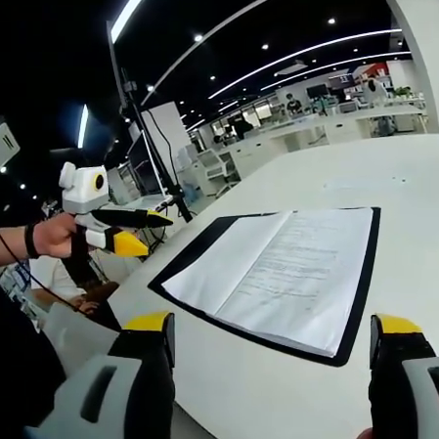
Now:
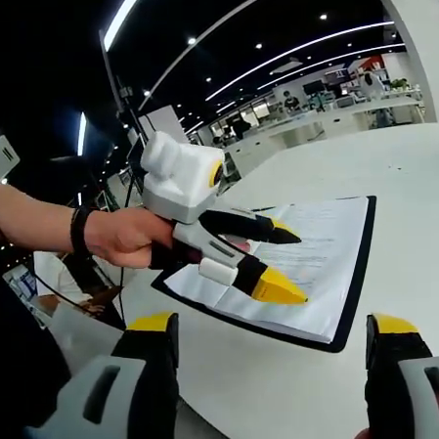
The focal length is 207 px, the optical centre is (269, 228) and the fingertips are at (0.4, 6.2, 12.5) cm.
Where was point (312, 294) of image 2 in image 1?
[315, 307]
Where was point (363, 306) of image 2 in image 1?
[366, 321]
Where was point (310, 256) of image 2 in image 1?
[313, 268]
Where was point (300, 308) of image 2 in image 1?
[303, 321]
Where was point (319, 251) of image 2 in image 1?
[322, 263]
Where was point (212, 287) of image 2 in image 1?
[212, 294]
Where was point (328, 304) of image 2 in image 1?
[331, 319]
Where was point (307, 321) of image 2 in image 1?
[310, 334]
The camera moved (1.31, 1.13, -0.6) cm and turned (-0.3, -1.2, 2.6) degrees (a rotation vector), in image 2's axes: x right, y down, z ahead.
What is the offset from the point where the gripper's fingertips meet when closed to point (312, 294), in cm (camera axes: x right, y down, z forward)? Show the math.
Match in image 1: (315, 307)
Lens distortion: too large to triangulate
Depth by eye ~ 24.2 cm
Right of the camera ~ 5.3 cm
Down from the camera ~ 8.1 cm
From the fingertips = (right, down, depth) - fingertips = (5.3, 8.1, 24.2) - (0.4, 6.2, 12.5) = (4.9, 1.9, 11.7) cm
Is that point where the fingertips would close? no
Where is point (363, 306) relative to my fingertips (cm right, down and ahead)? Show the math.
Match in image 1: (366, 321)
Lens distortion: too large to triangulate
Depth by eye ~ 20.9 cm
Right of the camera ~ 10.8 cm
Down from the camera ~ 9.0 cm
From the fingertips = (right, down, depth) - fingertips = (10.8, 9.0, 20.9) - (0.4, 6.2, 12.5) = (10.4, 2.8, 8.4) cm
Is that point where the fingertips would close? no
